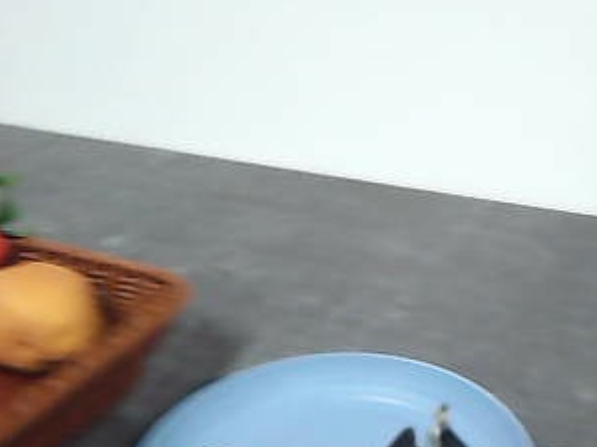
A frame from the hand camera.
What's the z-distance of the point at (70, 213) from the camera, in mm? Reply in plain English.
The range from the camera to the point at (70, 213) is 816 mm.
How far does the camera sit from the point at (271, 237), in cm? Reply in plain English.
The point at (271, 237) appears at a camera distance of 75.3 cm.
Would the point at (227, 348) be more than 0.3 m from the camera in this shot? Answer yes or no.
yes
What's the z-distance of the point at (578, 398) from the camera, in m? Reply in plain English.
The z-distance from the camera to the point at (578, 398) is 0.522 m.
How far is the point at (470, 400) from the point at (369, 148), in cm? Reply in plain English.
The point at (470, 400) and the point at (369, 148) are 39.8 cm apart.
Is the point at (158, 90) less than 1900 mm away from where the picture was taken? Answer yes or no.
yes
